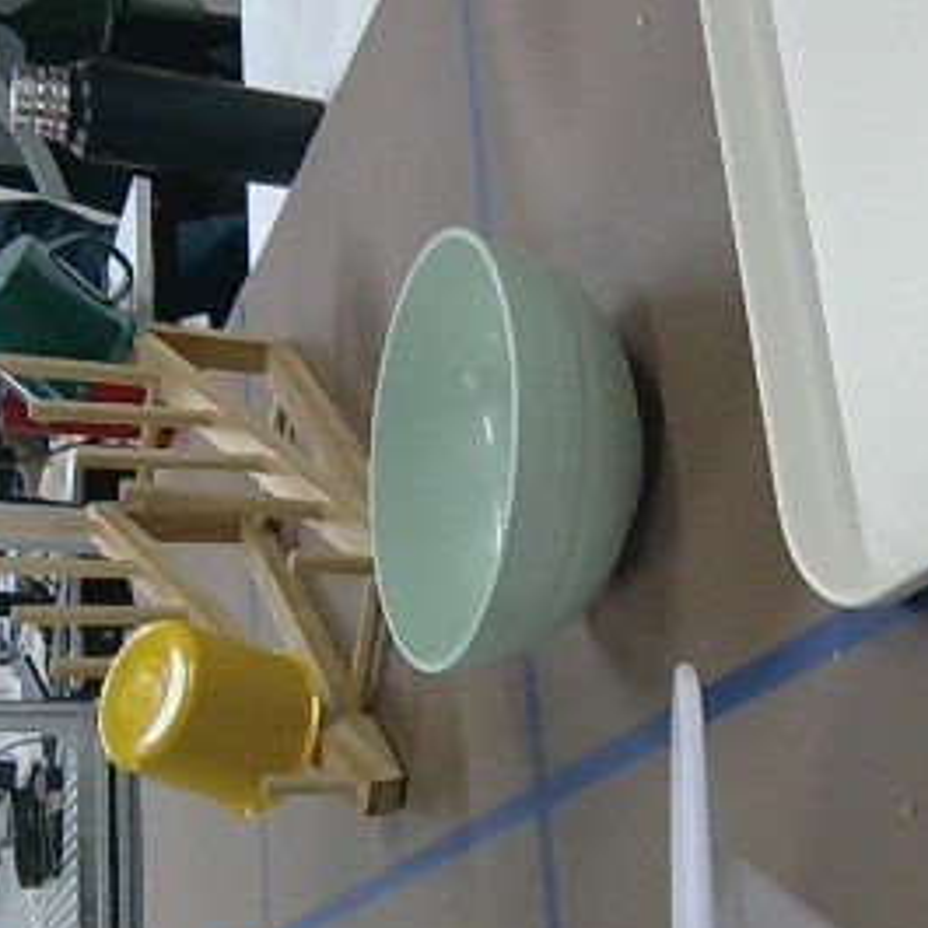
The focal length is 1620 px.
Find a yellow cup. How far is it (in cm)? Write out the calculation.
Location: (211, 716)
Opposite edges: (107, 680), (313, 748)
Apparent size = sqrt((313 - 107)^2 + (748 - 680)^2) = 217 px
Physical size: about 9.3 cm
Distance from the camera = focal length * physical size / apparent size = 1620 * 9.3 / 217 = 69.4 cm
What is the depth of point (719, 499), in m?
0.45
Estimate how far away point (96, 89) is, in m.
1.15
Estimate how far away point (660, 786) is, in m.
0.47
